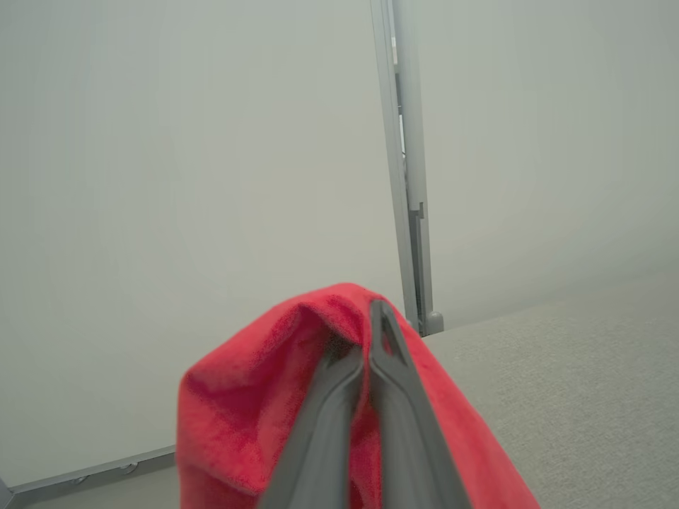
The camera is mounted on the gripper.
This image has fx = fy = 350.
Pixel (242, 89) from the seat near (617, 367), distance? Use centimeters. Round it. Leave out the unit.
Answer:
66
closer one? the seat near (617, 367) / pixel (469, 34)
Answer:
seat near (617, 367)
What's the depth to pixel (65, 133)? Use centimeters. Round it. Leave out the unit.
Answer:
57
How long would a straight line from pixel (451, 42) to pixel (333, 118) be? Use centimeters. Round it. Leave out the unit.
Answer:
25
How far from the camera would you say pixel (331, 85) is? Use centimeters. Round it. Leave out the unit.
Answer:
62
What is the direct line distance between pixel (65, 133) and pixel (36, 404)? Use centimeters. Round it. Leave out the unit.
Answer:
52
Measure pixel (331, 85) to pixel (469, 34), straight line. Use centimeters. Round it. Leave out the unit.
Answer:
26
